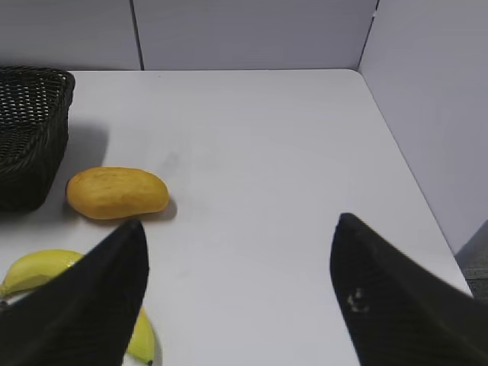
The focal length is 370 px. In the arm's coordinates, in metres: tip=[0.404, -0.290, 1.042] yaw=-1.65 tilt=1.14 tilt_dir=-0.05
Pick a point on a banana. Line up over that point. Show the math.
Banana: pixel (38, 267)
Where the gripper would land: below the picture
Gap right in the picture ≈ -0.201 m
Gap up in the picture ≈ 0.105 m
Picture right, in the arm's axes = (cos(yaw), sin(yaw)) = (cos(-1.65), sin(-1.65)) = (-0.079, -0.997)
Picture up, in the arm's axes = (-sin(yaw), cos(yaw)) = (0.997, -0.079)
Move = gap right · picture right + gap up · picture up = -0.201 · (-0.079, -0.997) + 0.105 · (0.997, -0.079) = (0.121, 0.192) m
Target = tip + move = (0.404, -0.290) + (0.121, 0.192) = (0.525, -0.098) m
Length of the move = √(0.121² + 0.192²) = 0.227 m
Lined up already (within 0.02 m)? 0.227 ≥ 0.02, so no
